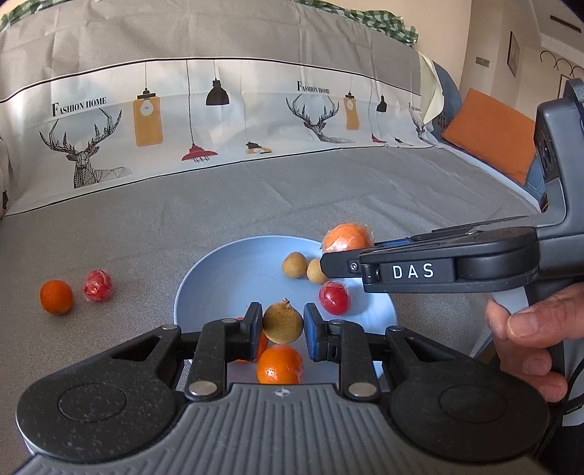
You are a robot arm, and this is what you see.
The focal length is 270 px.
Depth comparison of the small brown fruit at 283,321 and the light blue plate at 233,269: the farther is the light blue plate.
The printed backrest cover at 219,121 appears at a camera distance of 57.5 centimeters.
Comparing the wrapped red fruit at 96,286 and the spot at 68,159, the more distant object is the spot at 68,159.
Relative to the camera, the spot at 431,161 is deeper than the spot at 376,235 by 38.9 centimeters.
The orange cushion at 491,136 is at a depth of 99.2 centimeters.
